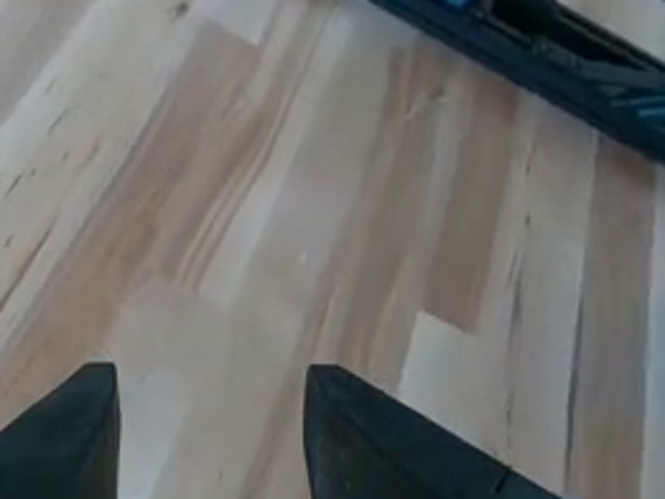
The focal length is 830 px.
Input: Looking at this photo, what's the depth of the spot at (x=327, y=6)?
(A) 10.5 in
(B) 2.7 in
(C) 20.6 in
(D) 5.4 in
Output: C
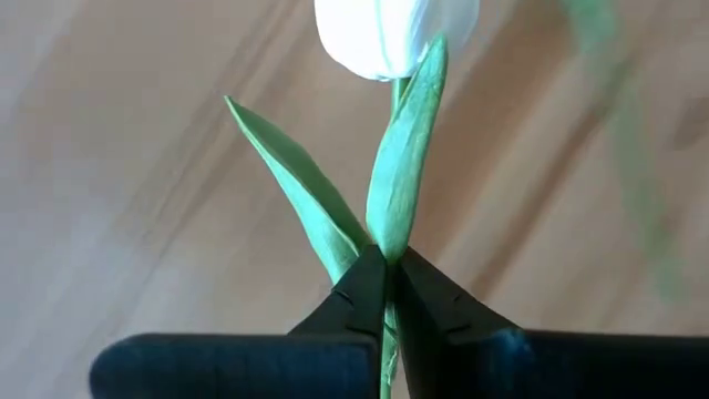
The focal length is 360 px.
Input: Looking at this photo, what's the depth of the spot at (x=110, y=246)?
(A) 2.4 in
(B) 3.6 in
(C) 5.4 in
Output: C
